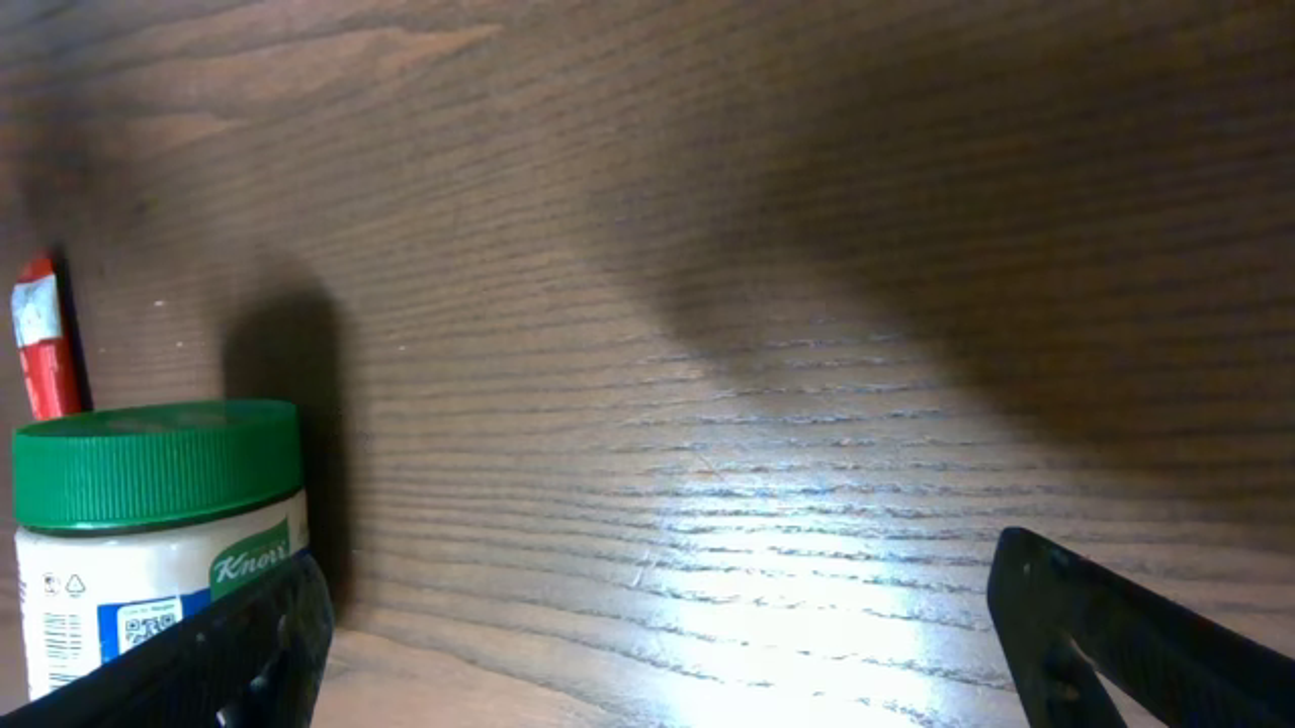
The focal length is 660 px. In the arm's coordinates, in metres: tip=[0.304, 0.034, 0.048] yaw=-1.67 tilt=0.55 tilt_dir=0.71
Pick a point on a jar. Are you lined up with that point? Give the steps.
Jar: pixel (158, 496)
Spot straight below the gripper: (752, 498)
Error right in the picture ≈ -0.136 m
Error up in the picture ≈ -0.004 m
Picture right, in the arm's axes = (cos(yaw), sin(yaw)) = (cos(-1.67), sin(-1.67)) = (-0.099, -0.995)
Picture up, in the arm's axes = (-sin(yaw), cos(yaw)) = (0.995, -0.099)
Move = error right × picture right + error up × picture up = -0.136 × (-0.099, -0.995) + (-0.004) × (0.995, -0.099) = (0.009, 0.136) m
Target = tip + move = (0.304, 0.034) + (0.009, 0.136) = (0.313, 0.170) m
Length of the move = √(0.009² + 0.136²) = 0.136 m
Lined up (within 0.02 m)? 0.136 ≥ 0.02, so no
